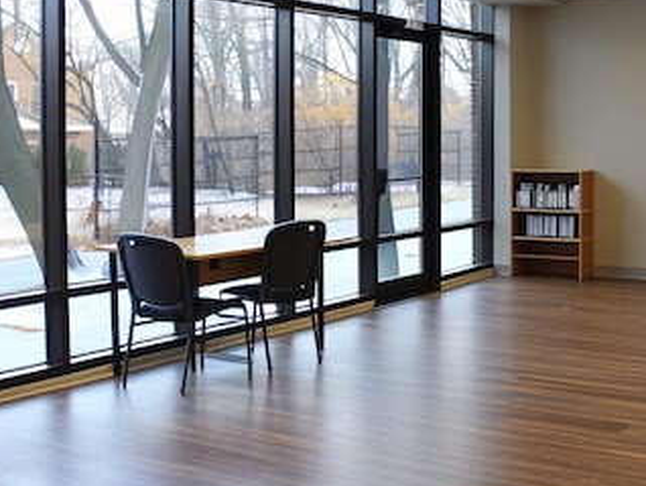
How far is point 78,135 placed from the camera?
6.61m

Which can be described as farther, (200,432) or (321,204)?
(321,204)

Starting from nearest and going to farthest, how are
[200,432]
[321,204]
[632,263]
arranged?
[200,432] < [321,204] < [632,263]

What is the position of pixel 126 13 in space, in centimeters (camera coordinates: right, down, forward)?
(-122, -144, 689)

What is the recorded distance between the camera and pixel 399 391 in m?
6.12

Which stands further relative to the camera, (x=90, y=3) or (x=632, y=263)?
(x=632, y=263)

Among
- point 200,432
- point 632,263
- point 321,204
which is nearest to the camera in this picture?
point 200,432

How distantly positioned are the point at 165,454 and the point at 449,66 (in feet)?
19.5

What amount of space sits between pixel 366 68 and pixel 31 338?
3.75 meters

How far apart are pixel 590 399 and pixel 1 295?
329 centimetres

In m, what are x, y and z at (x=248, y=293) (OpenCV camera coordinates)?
(-0.46, 0.32, 6.99)

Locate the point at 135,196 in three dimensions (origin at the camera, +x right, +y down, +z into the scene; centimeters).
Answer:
(-119, -30, 705)

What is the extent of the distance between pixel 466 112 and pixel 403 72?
1220mm

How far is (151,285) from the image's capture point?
6292mm

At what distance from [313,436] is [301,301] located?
2335 mm

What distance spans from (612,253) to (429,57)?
265 cm

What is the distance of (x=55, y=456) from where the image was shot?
200 inches

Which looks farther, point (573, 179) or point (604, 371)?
point (573, 179)

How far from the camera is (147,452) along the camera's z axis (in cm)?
512

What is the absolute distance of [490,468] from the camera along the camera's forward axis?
4741mm

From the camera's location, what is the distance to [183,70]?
720 centimetres

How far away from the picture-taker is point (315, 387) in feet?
20.6

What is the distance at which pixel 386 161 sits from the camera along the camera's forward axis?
925 centimetres
